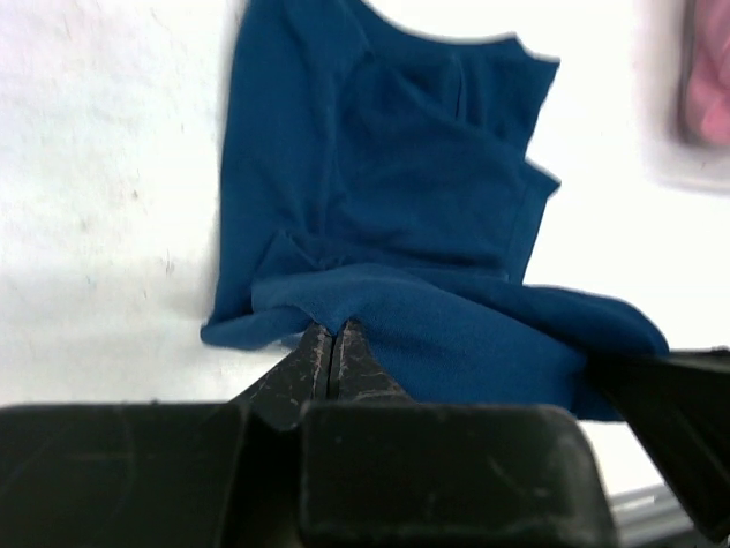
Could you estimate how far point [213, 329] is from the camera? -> 252 millimeters
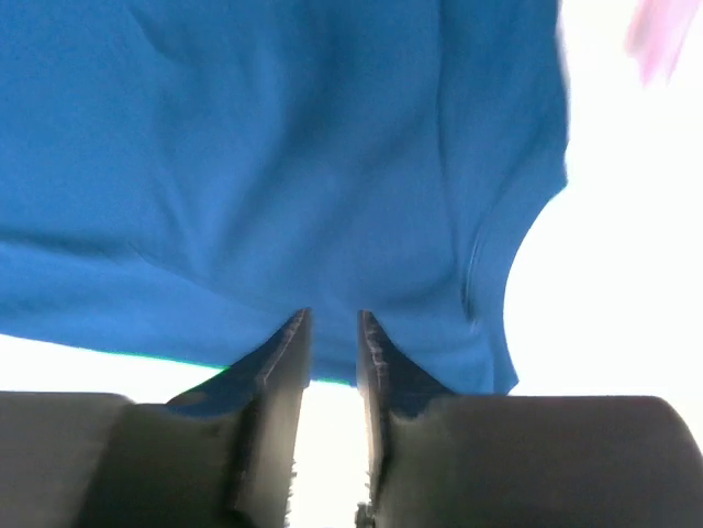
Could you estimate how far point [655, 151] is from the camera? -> 205 millimeters
